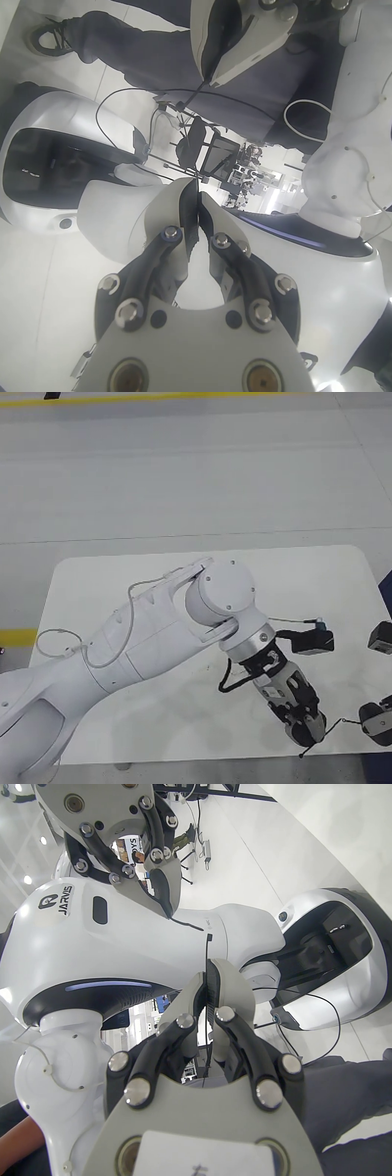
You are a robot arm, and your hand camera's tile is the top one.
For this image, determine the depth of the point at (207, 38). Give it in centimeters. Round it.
8 centimeters.
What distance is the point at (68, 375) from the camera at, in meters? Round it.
1.74 meters.
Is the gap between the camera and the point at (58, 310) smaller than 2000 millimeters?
Yes.
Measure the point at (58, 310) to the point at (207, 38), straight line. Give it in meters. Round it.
1.97 meters.
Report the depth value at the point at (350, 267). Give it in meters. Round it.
0.22 meters.
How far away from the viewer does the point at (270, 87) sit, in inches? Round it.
16 inches.
